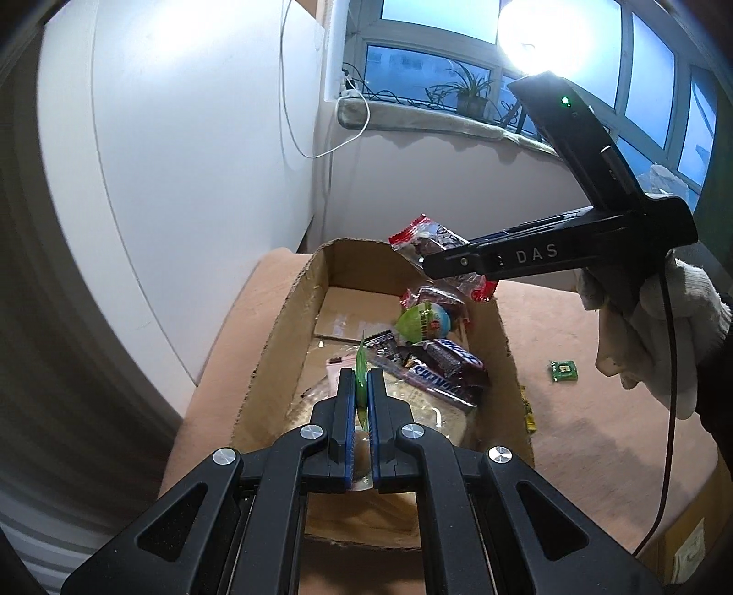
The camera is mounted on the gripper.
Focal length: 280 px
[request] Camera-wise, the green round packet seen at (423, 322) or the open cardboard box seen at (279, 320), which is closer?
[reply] The open cardboard box sits closer.
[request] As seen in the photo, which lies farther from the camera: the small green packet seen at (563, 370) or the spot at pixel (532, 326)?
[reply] The spot at pixel (532, 326) is farther.
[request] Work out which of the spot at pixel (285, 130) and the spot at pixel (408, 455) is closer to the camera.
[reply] The spot at pixel (408, 455) is closest.
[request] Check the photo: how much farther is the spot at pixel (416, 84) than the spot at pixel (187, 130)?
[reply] Roughly 34.9 in.
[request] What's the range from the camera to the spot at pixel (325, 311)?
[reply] 11.4 in or so.
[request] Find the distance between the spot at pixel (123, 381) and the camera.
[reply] Somewhere near 6.0 in.
